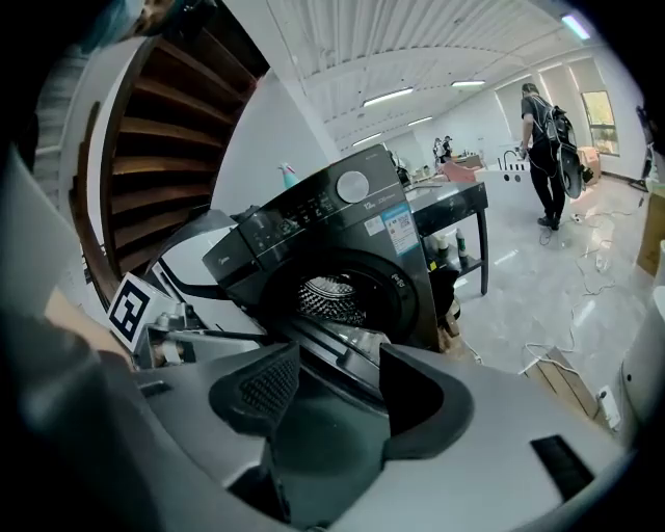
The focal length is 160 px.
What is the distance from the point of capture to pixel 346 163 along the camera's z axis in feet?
0.944

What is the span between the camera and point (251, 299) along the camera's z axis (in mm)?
447

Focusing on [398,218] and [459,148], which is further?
[459,148]

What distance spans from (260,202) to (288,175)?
1.214 metres

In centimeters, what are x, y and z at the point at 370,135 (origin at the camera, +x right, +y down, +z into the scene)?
(124.8, -469.7, 452.2)

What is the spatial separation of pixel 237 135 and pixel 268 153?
0.455 metres

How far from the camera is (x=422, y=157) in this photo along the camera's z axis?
4.875m

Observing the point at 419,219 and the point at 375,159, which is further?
the point at 419,219

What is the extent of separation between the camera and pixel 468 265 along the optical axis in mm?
861

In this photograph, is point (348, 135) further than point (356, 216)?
Yes

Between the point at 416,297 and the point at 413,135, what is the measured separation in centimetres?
718.0

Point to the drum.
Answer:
(333, 297)

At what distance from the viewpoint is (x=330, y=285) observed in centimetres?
49.1

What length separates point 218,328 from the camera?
2.148 feet

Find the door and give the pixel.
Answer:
(349,348)

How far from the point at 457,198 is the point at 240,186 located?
1983 millimetres

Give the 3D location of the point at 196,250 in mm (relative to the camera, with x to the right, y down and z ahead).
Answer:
(-618, -77, 566)

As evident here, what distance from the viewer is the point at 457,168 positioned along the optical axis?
2.297m

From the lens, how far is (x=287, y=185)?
62.5 cm
